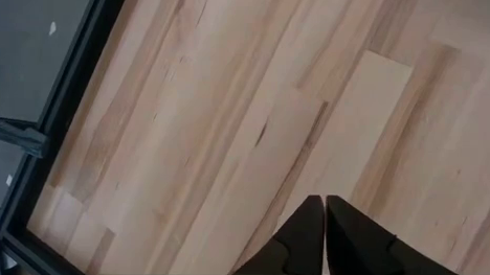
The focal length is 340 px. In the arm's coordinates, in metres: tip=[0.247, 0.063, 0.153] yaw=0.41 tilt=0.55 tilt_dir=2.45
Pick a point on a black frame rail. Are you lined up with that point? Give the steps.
Black frame rail: at (14, 251)
Where the gripper would land: (367, 208)
Error right in the picture ≈ -0.360 m
Error up in the picture ≈ -0.045 m
Picture right, in the arm's axes = (cos(yaw), sin(yaw)) = (cos(0.41), sin(0.41)) = (0.917, 0.399)
Picture up, in the arm's axes = (-sin(yaw), cos(yaw)) = (-0.399, 0.917)
Move = error right × picture right + error up × picture up = -0.360 × (0.917, 0.399) + (-0.045) × (-0.399, 0.917) = (-0.312, -0.185) m
New position = tip + move = (0.247, 0.063) + (-0.312, -0.185) = (-0.065, -0.122) m
Distance to move = √((-0.312)² + (-0.185)²) = 0.363 m
Lined up (within 0.02 m)? 0.363 ≥ 0.02, so no
